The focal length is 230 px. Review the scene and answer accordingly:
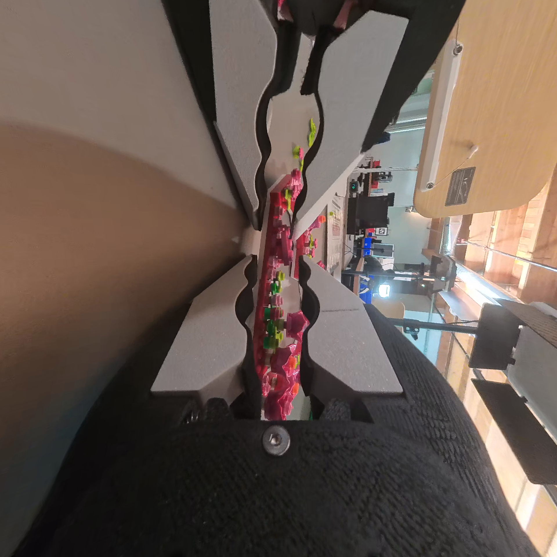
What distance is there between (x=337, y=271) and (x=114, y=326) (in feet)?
1.770

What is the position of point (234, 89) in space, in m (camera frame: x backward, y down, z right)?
(-0.095, -0.076, -0.018)

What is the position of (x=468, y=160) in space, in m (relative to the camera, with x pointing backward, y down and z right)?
(-0.431, -0.217, 0.351)

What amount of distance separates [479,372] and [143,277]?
6.392 metres

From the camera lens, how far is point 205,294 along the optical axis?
0.101 m

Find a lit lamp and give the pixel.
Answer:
[384,289]

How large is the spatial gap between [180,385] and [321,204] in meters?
0.107

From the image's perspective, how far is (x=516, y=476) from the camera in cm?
385.0

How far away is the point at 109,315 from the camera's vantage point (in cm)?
7.4

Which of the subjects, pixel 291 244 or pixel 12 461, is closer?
pixel 12 461

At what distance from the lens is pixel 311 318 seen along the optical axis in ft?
0.348

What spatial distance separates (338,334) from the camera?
0.081 metres

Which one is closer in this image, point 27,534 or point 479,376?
point 27,534

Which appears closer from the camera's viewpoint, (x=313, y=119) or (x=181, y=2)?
(x=181, y=2)

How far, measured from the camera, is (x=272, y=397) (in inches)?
5.07

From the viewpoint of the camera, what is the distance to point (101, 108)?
2.63 inches

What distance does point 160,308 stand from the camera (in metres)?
0.091

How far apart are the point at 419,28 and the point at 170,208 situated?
0.104m
